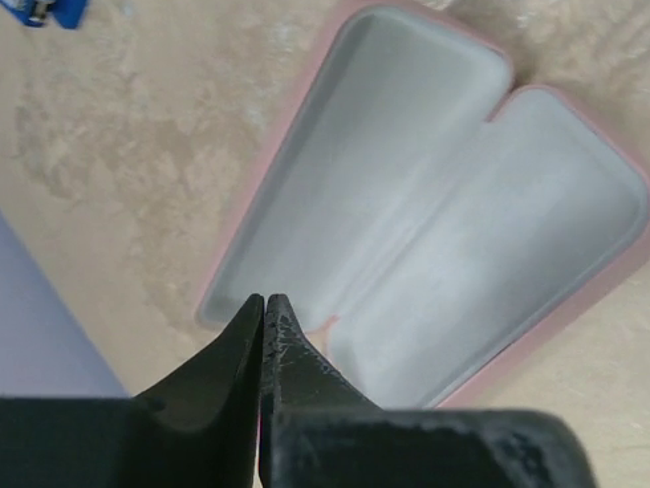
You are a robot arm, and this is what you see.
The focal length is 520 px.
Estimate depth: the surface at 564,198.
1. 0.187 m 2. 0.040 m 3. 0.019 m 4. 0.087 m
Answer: 1
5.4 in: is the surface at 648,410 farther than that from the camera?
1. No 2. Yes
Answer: 2
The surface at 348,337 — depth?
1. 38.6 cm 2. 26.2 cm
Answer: 2
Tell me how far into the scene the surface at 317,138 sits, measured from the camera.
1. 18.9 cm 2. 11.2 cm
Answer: 1
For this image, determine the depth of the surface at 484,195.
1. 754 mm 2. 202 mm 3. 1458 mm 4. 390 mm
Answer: 2
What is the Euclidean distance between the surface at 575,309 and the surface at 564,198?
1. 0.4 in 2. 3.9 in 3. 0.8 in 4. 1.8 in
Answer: 4
